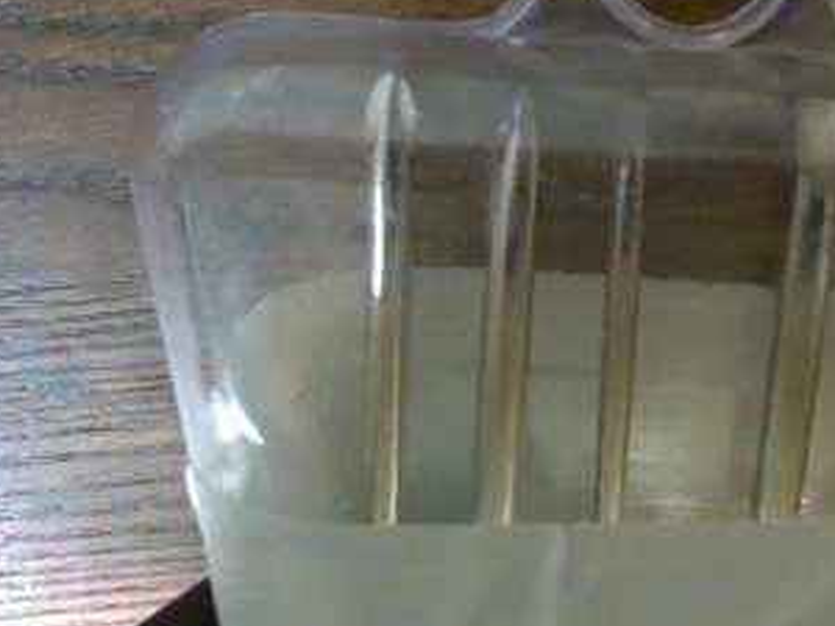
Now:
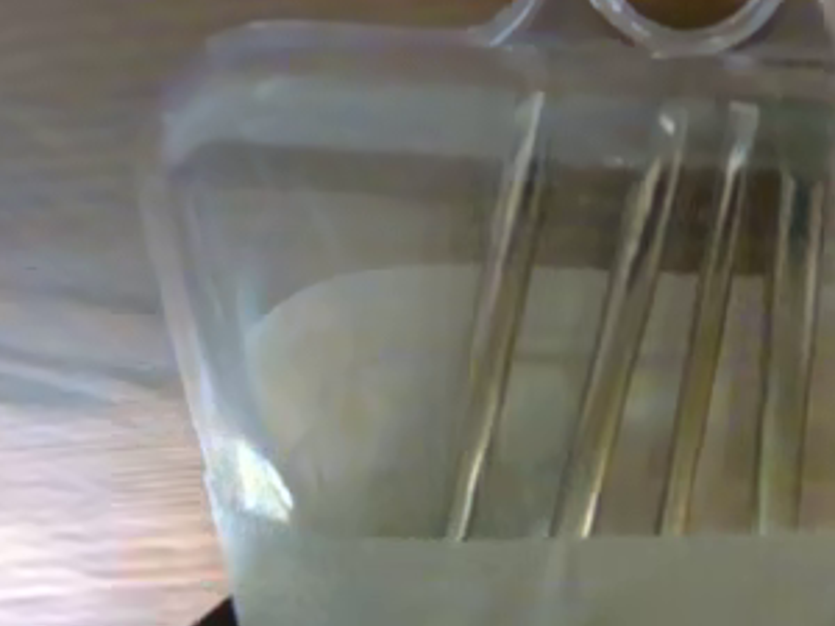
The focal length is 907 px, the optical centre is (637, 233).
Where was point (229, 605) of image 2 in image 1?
on the gripper
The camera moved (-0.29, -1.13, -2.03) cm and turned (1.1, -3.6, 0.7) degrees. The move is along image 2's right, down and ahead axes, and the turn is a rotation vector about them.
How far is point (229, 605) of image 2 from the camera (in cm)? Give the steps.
Match in image 1: it moves with the camera, so can't triangulate
Estimated depth ≈ 7.2 cm
